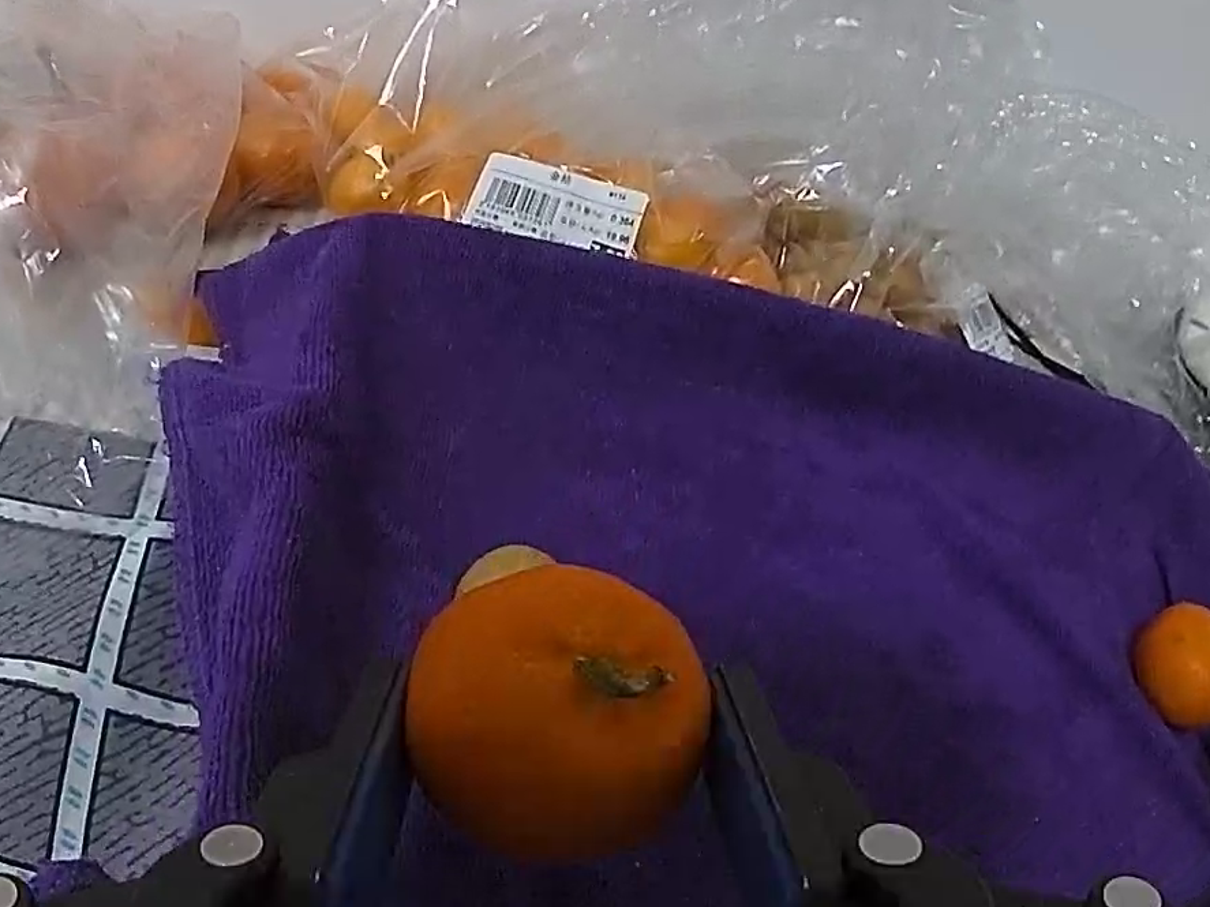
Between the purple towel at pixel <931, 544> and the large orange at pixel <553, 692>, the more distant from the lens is the purple towel.
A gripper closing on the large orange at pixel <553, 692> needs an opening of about four centimetres.
